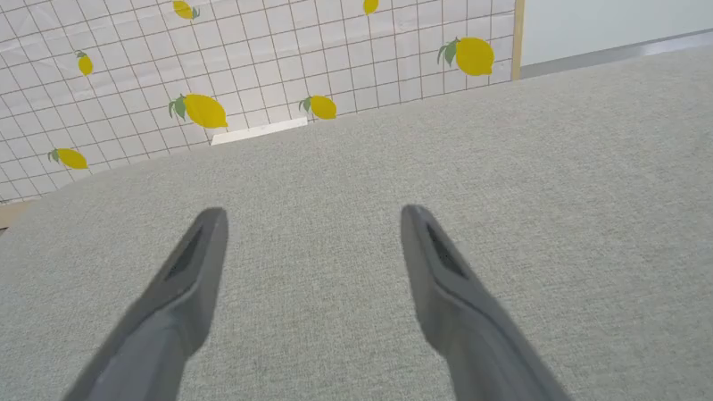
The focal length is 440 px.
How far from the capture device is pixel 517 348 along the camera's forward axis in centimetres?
7.1

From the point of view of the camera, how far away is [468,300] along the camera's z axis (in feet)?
0.264

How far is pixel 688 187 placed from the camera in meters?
0.287

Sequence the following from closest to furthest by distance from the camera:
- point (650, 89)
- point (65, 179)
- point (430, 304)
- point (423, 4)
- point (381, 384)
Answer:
point (430, 304) < point (381, 384) < point (650, 89) < point (423, 4) < point (65, 179)

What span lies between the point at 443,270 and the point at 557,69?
1.270m

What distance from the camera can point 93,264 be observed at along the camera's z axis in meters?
0.308

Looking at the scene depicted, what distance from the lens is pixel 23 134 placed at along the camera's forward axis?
34.79 inches

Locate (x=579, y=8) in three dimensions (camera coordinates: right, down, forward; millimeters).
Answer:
(548, -476, 1132)

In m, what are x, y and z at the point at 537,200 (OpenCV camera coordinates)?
(0.113, 0.000, 0.292)

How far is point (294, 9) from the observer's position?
33.08 inches

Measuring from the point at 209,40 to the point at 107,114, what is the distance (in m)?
0.291

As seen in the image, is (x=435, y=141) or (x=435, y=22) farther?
(x=435, y=22)

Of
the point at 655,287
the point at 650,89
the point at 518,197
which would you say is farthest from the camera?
the point at 650,89

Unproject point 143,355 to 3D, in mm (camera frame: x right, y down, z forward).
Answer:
(-32, 24, 63)

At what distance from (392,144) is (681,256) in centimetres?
20.9

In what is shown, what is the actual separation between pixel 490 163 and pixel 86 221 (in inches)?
13.53

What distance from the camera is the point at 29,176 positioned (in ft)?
3.105

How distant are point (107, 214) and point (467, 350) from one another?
37.6 centimetres

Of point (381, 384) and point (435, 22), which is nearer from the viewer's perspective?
point (381, 384)

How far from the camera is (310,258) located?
0.907 ft

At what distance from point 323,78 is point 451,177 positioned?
0.671m

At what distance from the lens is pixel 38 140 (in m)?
0.900

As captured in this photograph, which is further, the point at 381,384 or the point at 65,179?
the point at 65,179
